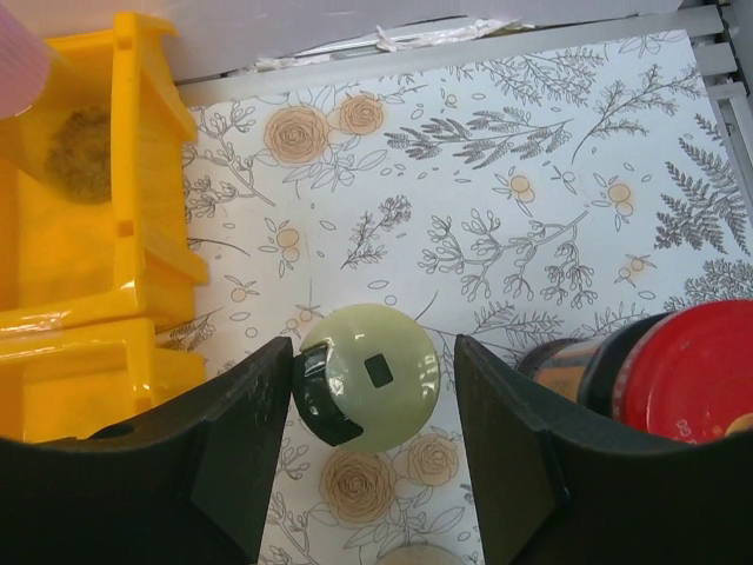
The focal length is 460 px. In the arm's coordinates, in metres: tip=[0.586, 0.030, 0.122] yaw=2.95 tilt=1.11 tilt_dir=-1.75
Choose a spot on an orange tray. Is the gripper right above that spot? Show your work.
Orange tray: at (141, 253)
Going straight down, the gripper lands at: (372, 347)
Offset right in the image ≈ -0.095 m
Offset up in the image ≈ 0.041 m
Image right, in the arm's axes = (cos(yaw), sin(yaw)) = (cos(2.95), sin(2.95)) = (-0.982, 0.190)
Image up, in the arm's axes = (-sin(yaw), cos(yaw)) = (-0.190, -0.982)
Move = offset right · image right + offset up · image up = -0.095 · (-0.982, 0.190) + 0.041 · (-0.190, -0.982) = (0.085, -0.058) m
Target = tip + move = (0.586, 0.030) + (0.085, -0.058) = (0.671, -0.028) m
Distance to move = √(0.085² + (-0.058)²) = 0.103 m
Lined up (within 0.02 m)? 0.103 ≥ 0.02, so no
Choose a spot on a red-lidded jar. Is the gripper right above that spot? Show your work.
Red-lidded jar: at (688, 371)
Going straight down, the gripper lands at: (372, 347)
Offset right in the image ≈ 0.081 m
Offset up in the image ≈ -0.010 m
Image right, in the arm's axes = (cos(yaw), sin(yaw)) = (cos(2.95), sin(2.95)) = (-0.982, 0.190)
Image up, in the arm's axes = (-sin(yaw), cos(yaw)) = (-0.190, -0.982)
Move = offset right · image right + offset up · image up = 0.081 · (-0.982, 0.190) + (-0.010) · (-0.190, -0.982) = (-0.078, 0.025) m
Target = tip + move = (0.586, 0.030) + (-0.078, 0.025) = (0.508, 0.055) m
Distance to move = √((-0.078)² + 0.025²) = 0.082 m
Lined up (within 0.02 m)? 0.082 ≥ 0.02, so no
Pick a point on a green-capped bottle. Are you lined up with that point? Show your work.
Green-capped bottle: at (367, 383)
Going straight down, the gripper lands at: (372, 347)
Offset right in the image ≈ -0.002 m
Offset up in the image ≈ -0.012 m
Image right, in the arm's axes = (cos(yaw), sin(yaw)) = (cos(2.95), sin(2.95)) = (-0.982, 0.190)
Image up, in the arm's axes = (-sin(yaw), cos(yaw)) = (-0.190, -0.982)
Move = offset right · image right + offset up · image up = -0.002 · (-0.982, 0.190) + (-0.012) · (-0.190, -0.982) = (0.004, 0.011) m
Target = tip + move = (0.586, 0.030) + (0.004, 0.011) = (0.590, 0.041) m
Distance to move = √(0.004² + 0.011²) = 0.012 m
Lined up (within 0.02 m)? 0.012 < 0.02, so yes
